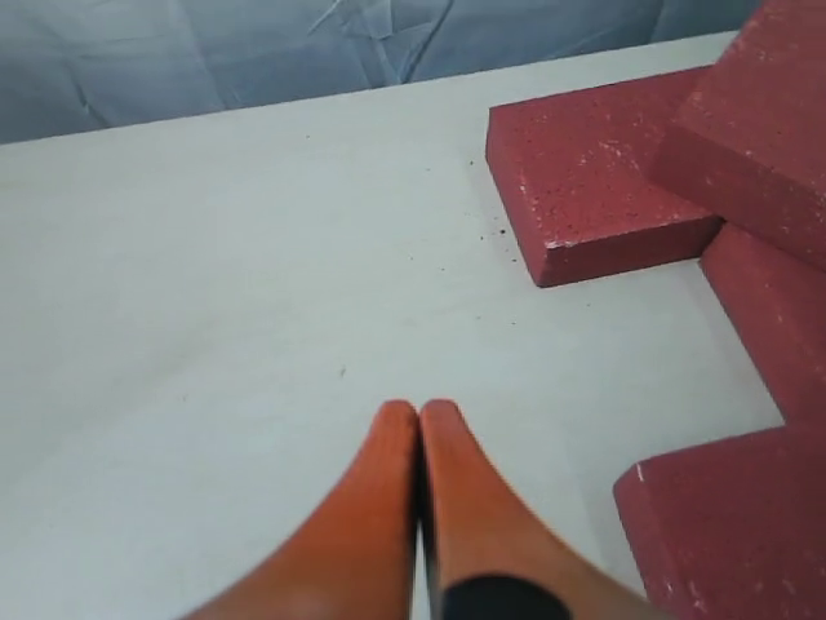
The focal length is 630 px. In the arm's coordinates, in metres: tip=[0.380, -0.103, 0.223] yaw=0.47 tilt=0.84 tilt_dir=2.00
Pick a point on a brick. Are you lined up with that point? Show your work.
Brick: pixel (572, 154)
Spot straight below the gripper: (395, 554)
Error right in the image ≈ 0.109 m
Error up in the image ≈ 0.231 m
Image right, in the arm's axes = (cos(yaw), sin(yaw)) = (cos(0.47), sin(0.47)) = (0.892, 0.453)
Image up, in the arm's axes = (-sin(yaw), cos(yaw)) = (-0.453, 0.892)
Move = error right · image right + error up · image up = 0.109 · (0.892, 0.453) + 0.231 · (-0.453, 0.892) = (-0.007, 0.255) m
Goal = tip + move = (0.380, -0.103) + (-0.007, 0.255) = (0.373, 0.152) m
Distance to move = √((-0.007)² + 0.255²) = 0.255 m
Lined up (within 0.02 m)? 0.255 ≥ 0.02, so no
